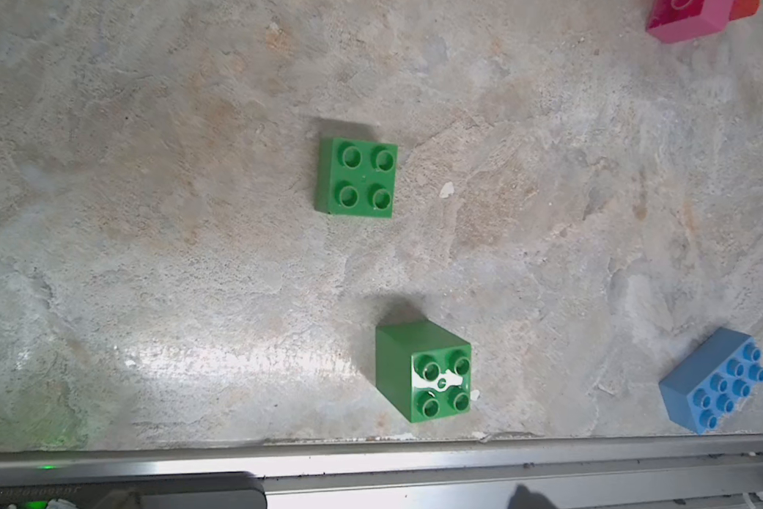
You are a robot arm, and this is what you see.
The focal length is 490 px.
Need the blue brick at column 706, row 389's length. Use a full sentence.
From one end to the other, the blue brick at column 706, row 389 is roughly 70mm.
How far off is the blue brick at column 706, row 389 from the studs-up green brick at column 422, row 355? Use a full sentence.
The real-world distance between the studs-up green brick at column 422, row 355 and the blue brick at column 706, row 389 is approximately 220mm.
